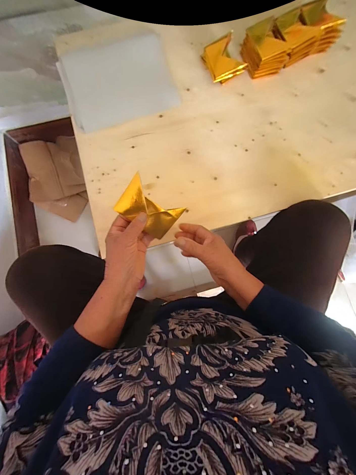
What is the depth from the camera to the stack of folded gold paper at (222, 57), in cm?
50.6
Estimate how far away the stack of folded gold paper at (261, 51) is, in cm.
50.6
